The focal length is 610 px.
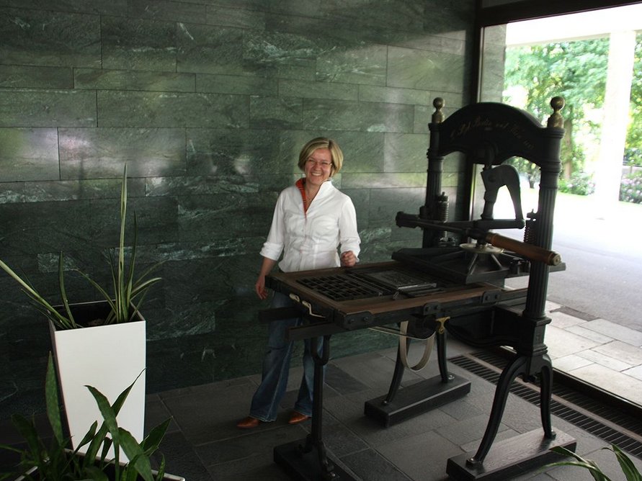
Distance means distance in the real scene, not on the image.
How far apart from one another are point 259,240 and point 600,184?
2303 millimetres

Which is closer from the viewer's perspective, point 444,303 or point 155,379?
point 444,303

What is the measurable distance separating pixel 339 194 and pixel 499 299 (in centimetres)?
110

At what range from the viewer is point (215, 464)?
10.5ft

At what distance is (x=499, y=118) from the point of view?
10.1ft

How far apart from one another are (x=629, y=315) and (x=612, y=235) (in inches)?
20.8

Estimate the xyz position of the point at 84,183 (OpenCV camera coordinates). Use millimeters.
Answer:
(-1366, -327, 3512)

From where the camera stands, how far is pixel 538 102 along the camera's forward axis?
439 cm

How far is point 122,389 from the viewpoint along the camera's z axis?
117 inches

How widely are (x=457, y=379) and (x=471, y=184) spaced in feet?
5.52

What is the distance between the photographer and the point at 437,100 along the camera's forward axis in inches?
138

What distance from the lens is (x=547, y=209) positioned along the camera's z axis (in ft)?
9.66

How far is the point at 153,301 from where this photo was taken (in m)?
3.84

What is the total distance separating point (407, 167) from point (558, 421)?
2099 millimetres

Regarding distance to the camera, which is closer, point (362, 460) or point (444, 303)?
point (444, 303)

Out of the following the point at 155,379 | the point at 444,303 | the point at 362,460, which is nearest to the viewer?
the point at 444,303

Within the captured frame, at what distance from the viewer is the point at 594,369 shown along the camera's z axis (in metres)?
4.17

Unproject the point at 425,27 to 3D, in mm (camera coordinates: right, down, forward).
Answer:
(783, -1595, 4528)

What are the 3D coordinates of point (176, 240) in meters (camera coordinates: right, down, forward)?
(-0.92, 0.00, 3.85)

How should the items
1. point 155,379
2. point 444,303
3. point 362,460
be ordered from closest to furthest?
point 444,303 → point 362,460 → point 155,379

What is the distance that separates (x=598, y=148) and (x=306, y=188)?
79.3 inches

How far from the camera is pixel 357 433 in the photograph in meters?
3.56

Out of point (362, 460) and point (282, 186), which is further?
point (282, 186)
